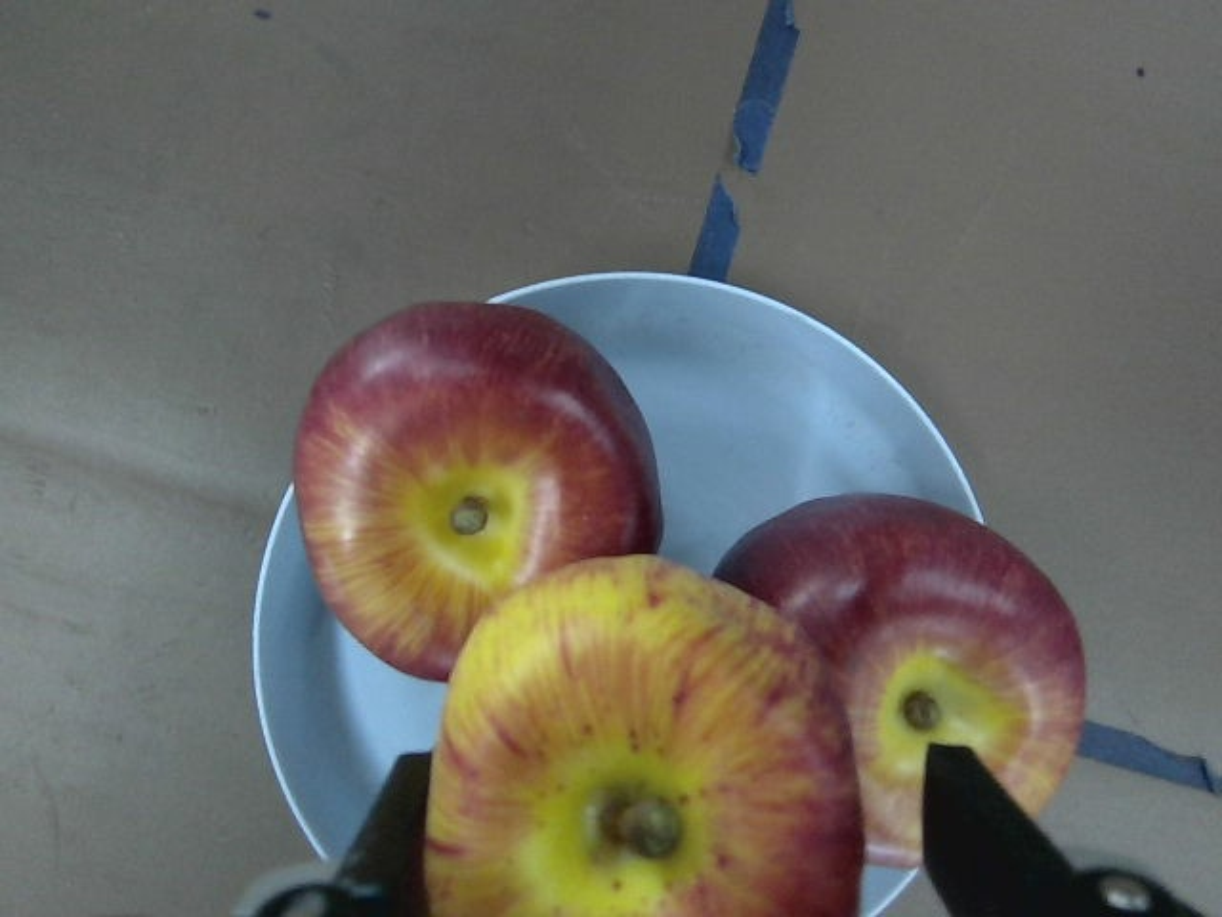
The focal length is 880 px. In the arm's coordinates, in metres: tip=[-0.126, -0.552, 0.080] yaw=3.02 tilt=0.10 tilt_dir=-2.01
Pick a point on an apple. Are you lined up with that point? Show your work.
Apple: pixel (472, 457)
Where the gripper would land: (682, 784)
Error right in the image ≈ -0.037 m
Error up in the image ≈ 0.060 m
Image right, in the arm's axes = (cos(yaw), sin(yaw)) = (cos(3.02), sin(3.02)) = (-0.993, 0.121)
Image up, in the arm's axes = (-sin(yaw), cos(yaw)) = (-0.121, -0.993)
Move = error right × image right + error up × image up = -0.037 × (-0.993, 0.121) + 0.060 × (-0.121, -0.993) = (0.029, -0.064) m
New position = tip + move = (-0.126, -0.552) + (0.029, -0.064) = (-0.097, -0.616) m
Length of the move = √(0.029² + (-0.064)²) = 0.070 m
Lined up (within 0.02 m)? 0.070 ≥ 0.02, so no
